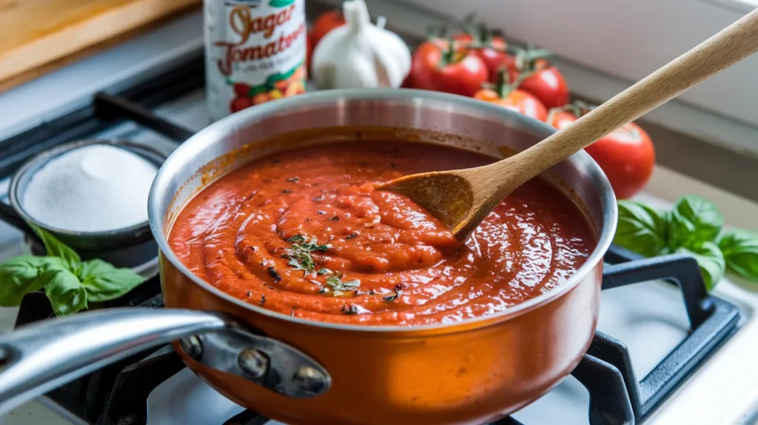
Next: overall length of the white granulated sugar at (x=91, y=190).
approximately 6.8 cm
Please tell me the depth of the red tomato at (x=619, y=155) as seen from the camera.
approximately 73.4 cm
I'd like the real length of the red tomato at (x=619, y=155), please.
approximately 6.4 cm
